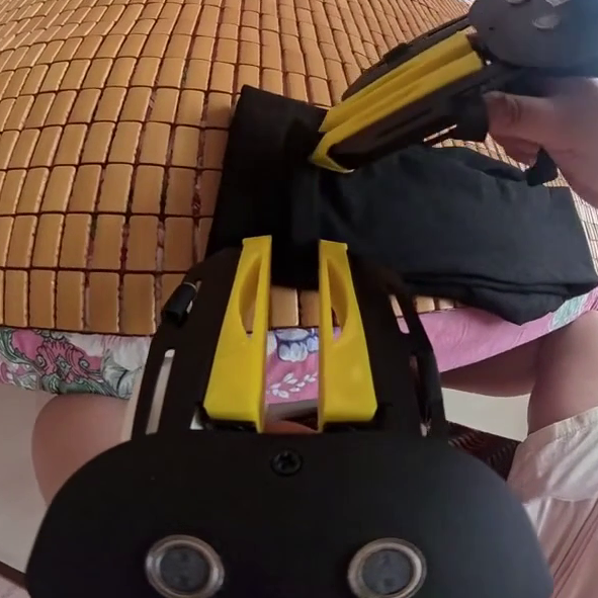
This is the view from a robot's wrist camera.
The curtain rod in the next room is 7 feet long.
Question: Which of the bamboo mat at pixel 112,47 or the surface at 351,71 is the shorter distance from the camera? Tell me briefly.
Answer: The bamboo mat at pixel 112,47.

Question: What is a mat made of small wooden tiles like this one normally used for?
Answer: Sitting or lying on to keep cool

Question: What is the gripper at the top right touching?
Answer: The black cloth

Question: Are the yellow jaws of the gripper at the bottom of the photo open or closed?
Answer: The yellow jaws are open.

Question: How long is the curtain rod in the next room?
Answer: The curtain rod in the next room is 7 feet long.

